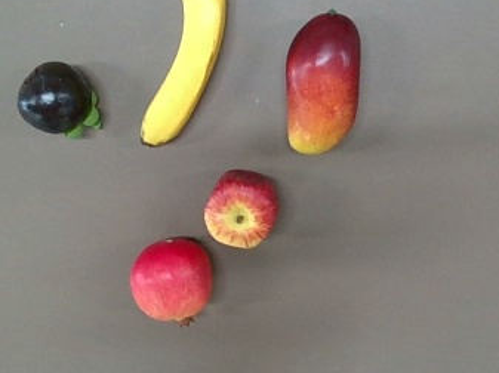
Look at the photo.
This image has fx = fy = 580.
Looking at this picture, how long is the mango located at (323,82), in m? 0.115 m
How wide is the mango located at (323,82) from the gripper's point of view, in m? 0.061 m
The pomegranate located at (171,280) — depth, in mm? 529 mm
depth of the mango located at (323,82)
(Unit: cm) 47.1 cm
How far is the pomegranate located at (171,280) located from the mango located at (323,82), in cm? 22.6 cm
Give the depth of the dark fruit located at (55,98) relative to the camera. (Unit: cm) 49.1 cm
